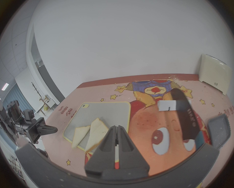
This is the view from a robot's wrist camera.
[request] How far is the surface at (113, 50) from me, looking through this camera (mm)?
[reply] It's roughly 376 millimetres from the lens.
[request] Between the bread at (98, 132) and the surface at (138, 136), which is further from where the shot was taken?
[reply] My answer is the bread at (98, 132).
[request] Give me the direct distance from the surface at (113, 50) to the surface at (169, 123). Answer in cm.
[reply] I'd say 47.1 centimetres.
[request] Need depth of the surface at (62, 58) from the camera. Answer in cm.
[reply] It's about 55.8 centimetres away.
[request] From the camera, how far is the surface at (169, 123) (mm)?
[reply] It's roughly 136 millimetres from the lens.
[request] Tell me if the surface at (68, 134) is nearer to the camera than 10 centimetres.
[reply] No
